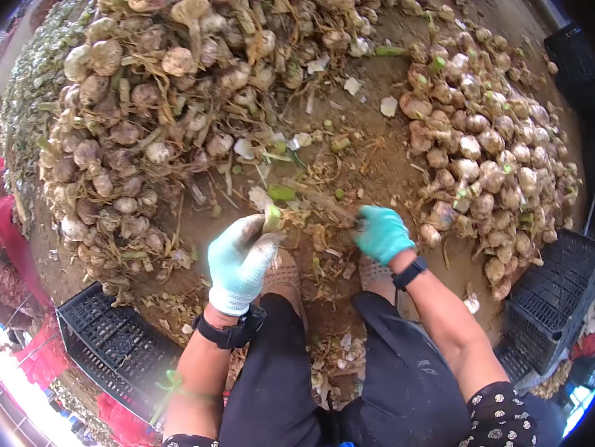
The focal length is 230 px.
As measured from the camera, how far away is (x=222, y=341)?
0.24 m

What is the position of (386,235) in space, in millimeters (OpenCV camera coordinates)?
(128, 17, 311)

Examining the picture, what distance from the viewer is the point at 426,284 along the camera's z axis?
26.9 centimetres

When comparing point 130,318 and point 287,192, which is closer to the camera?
point 287,192

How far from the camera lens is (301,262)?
478 millimetres

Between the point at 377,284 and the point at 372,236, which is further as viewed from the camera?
the point at 377,284

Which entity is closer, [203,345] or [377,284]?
[203,345]

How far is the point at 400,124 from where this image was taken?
39.5cm

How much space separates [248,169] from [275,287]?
0.24 m

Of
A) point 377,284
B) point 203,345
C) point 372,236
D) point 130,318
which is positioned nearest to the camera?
point 203,345

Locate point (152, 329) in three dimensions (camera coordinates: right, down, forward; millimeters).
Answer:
(-459, 339, 563)

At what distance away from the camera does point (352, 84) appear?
375 millimetres

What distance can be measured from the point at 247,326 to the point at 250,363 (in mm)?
54

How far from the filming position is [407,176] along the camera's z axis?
1.401 ft

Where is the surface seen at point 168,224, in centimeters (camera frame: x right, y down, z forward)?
(-29.7, 0.2, 46.9)

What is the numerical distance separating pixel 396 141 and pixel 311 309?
0.40 metres

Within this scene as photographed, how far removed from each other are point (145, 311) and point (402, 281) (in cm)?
68.1

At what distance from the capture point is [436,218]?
1.343 feet

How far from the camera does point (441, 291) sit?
0.25 meters

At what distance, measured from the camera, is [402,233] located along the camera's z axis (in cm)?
31.4

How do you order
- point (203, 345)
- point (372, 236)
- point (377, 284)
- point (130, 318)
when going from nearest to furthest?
1. point (203, 345)
2. point (372, 236)
3. point (377, 284)
4. point (130, 318)

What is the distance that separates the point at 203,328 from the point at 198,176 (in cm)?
31.2

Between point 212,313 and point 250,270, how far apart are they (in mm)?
77
